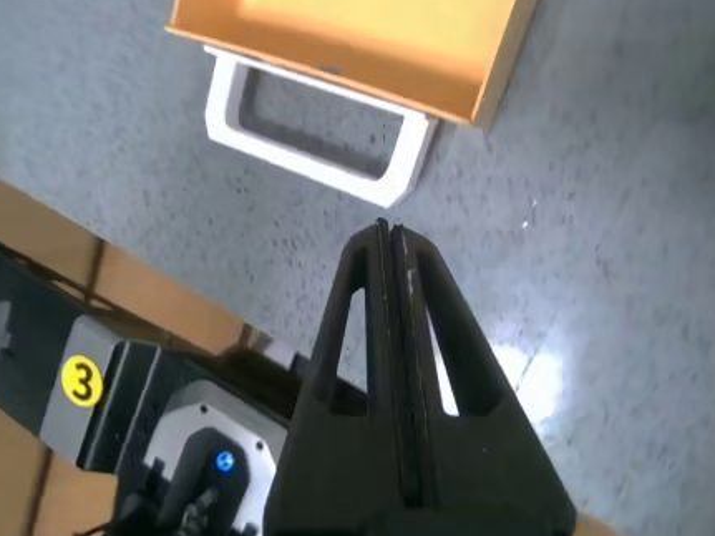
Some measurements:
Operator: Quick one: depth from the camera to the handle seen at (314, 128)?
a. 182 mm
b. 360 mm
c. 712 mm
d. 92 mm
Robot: b
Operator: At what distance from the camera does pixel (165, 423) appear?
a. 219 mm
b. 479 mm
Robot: b
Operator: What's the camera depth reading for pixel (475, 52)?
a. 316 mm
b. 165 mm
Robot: a
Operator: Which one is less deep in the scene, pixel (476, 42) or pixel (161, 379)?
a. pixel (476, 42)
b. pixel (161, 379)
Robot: a
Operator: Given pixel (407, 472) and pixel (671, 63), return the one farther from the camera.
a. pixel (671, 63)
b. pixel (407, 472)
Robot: a
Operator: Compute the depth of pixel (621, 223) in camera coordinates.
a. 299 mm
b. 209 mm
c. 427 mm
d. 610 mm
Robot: a
